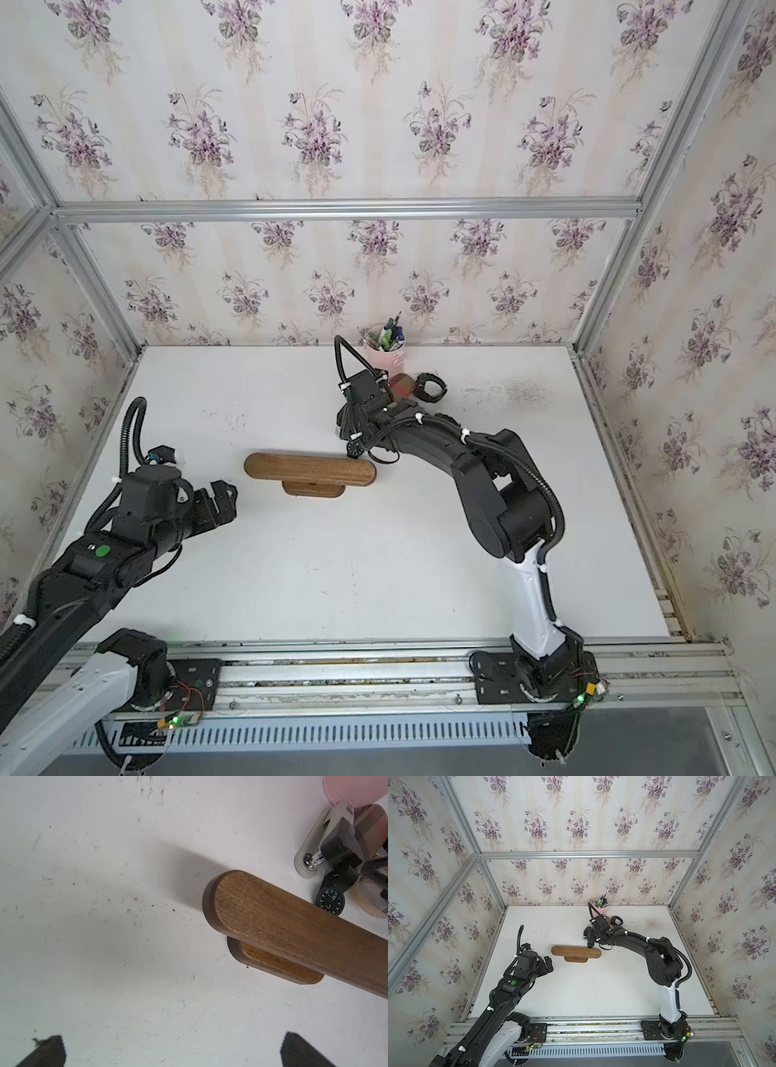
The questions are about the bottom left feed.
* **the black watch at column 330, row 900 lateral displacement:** right: 21.8 centimetres
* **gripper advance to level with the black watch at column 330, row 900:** 22.6 centimetres
